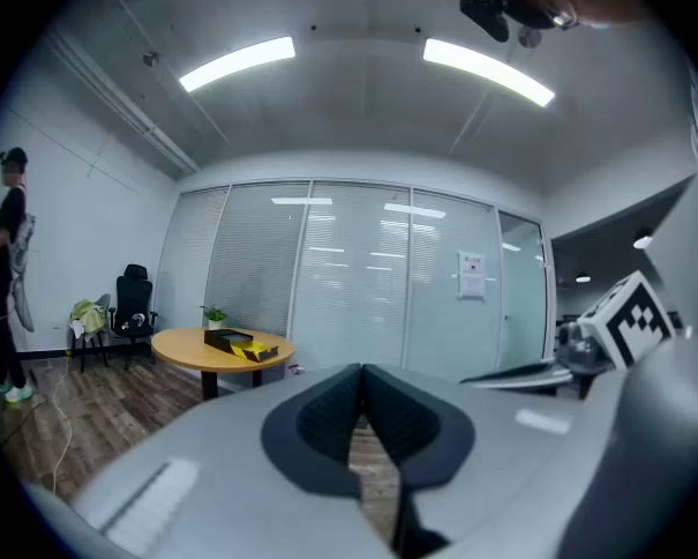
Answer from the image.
Which one is more in the foreground, the spot at (347, 252) or the box at pixel (231, 341)? the box at pixel (231, 341)
Using depth, how far is the box at pixel (231, 341) from the spot at (199, 260)? (in feet) 4.8 ft
Find the distance between the spot at (457, 336) and the camera. (in feet) 5.0 ft
Give the 3D distance separating the spot at (462, 198) and the spot at (250, 241). (in feet) 8.0 ft
If you measured straight from the spot at (347, 252) to the spot at (494, 343) with a ruler, what would you get? (in feet) 6.1 ft
In this picture, how far from the camera is the spot at (250, 241)? (in feet) 5.7 ft
